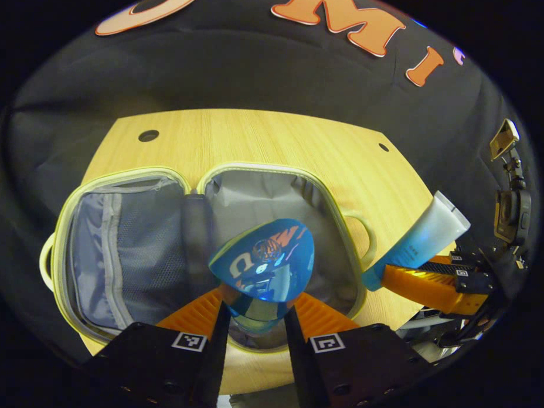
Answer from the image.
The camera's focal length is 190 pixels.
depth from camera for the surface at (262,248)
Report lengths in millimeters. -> 75
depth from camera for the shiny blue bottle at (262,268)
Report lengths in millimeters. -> 70
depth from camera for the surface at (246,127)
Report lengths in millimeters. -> 502
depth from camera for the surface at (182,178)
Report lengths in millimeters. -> 259
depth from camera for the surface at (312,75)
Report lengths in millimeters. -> 423
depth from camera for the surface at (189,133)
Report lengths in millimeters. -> 433
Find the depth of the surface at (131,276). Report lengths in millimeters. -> 178
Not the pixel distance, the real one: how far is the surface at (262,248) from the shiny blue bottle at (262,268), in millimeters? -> 9
